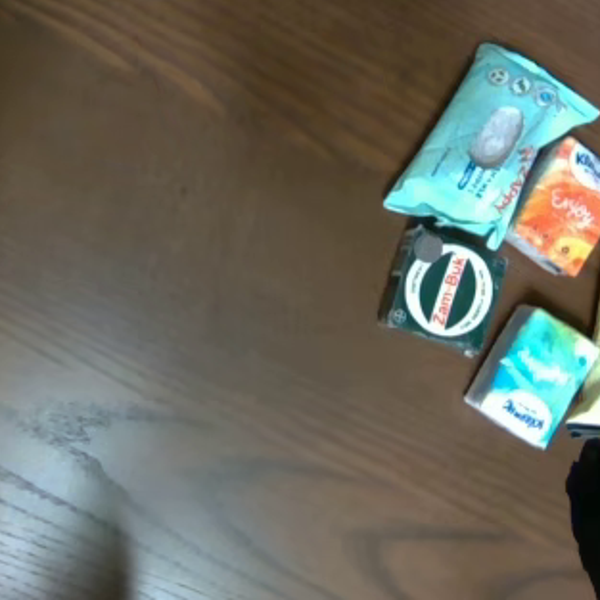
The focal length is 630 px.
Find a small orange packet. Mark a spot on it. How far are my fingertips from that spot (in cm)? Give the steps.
Where the fingertips would meet: pixel (259, 475), depth ≈ 9.5 cm
Small orange packet: pixel (577, 188), depth ≈ 38.1 cm
Forward = object depth - fingertip depth = 38.1 - 9.5 = 28.6 cm
Right of the fingertips ≈ 19.3 cm
Down from the fingertips ≈ -7.5 cm
Distance = √(forward² + right² + down²) = √(28.6² + 19.3² + (-7.5)²) = 35.3 cm
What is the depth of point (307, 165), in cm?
39.4
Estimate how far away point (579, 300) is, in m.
0.41
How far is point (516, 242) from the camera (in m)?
0.39
